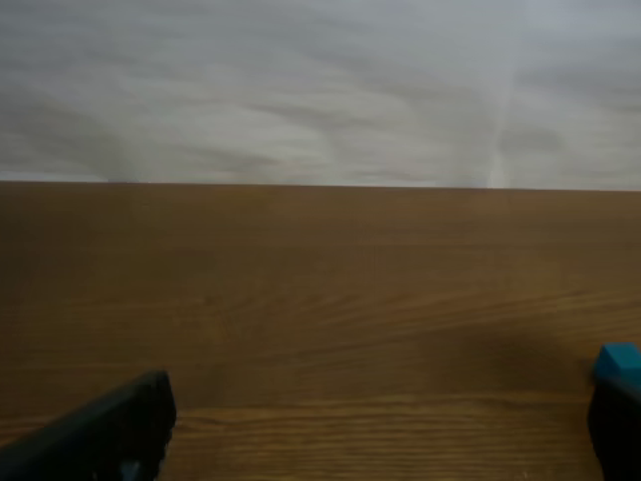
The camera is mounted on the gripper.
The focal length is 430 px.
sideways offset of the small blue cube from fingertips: Right by 17 cm.
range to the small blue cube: 32 cm.
